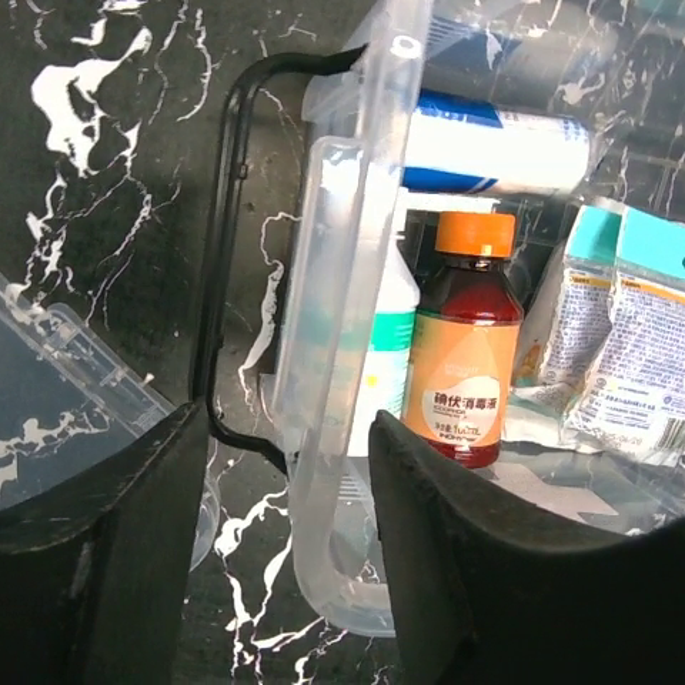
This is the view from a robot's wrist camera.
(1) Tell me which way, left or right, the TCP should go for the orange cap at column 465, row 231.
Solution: Going by the photo, right.
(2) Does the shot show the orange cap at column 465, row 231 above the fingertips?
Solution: Yes.
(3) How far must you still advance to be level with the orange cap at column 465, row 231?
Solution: I'd say 8.5 cm.
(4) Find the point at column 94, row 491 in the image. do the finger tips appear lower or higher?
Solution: The finger tips are higher in the image.
